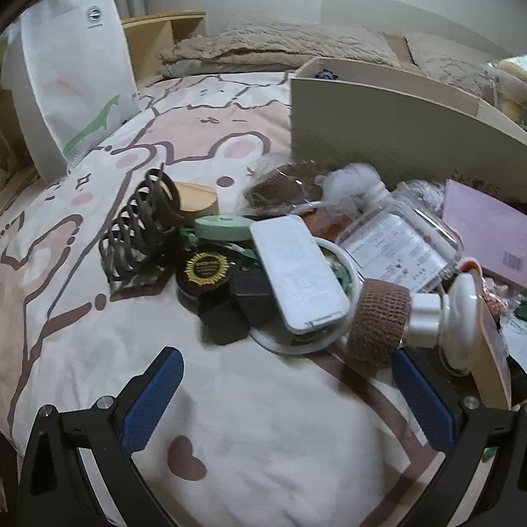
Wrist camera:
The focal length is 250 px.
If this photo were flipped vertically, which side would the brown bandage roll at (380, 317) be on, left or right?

right

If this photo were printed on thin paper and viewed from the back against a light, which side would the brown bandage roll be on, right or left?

left

